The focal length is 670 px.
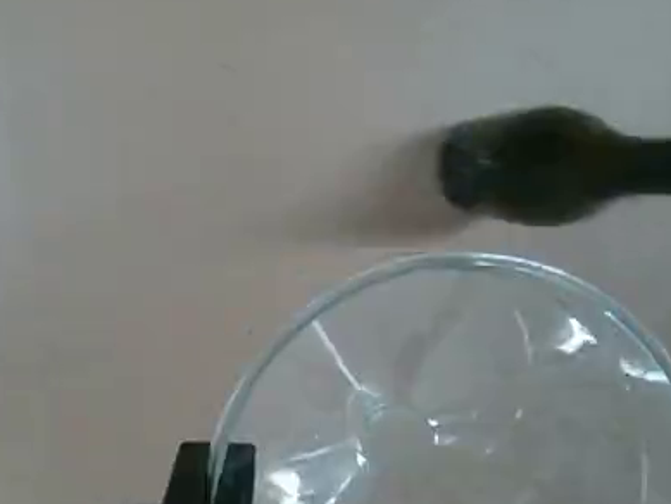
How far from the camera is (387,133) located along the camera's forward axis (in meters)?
0.594

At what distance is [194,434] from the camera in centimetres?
59.5

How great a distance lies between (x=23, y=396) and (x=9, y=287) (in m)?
0.099

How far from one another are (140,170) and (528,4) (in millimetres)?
364

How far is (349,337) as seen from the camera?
177 mm

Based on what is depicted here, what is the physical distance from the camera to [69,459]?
577mm

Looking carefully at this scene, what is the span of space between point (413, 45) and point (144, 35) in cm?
22.9

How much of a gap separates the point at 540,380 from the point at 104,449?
0.507 m

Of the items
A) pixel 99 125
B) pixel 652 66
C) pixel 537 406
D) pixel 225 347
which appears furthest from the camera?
pixel 652 66

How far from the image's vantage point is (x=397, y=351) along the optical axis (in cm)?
17.8

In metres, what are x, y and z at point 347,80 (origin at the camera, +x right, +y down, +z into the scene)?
(0.009, -0.147, 0.583)

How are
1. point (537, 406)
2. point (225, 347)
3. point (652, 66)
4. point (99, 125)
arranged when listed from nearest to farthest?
point (537, 406), point (99, 125), point (225, 347), point (652, 66)

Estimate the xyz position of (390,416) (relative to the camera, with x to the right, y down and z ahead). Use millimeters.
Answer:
(14, 43, 179)

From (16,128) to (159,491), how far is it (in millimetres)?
346

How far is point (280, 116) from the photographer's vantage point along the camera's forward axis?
57.6cm

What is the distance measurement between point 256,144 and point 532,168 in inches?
9.15

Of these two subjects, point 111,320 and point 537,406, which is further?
point 111,320

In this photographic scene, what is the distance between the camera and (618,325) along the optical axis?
167mm

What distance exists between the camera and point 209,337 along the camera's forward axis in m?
0.587

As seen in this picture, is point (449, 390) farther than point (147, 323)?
No

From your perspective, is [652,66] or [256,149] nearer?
[256,149]

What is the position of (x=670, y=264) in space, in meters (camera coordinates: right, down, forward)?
(0.306, 0.012, 0.656)

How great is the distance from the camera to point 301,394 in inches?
6.74
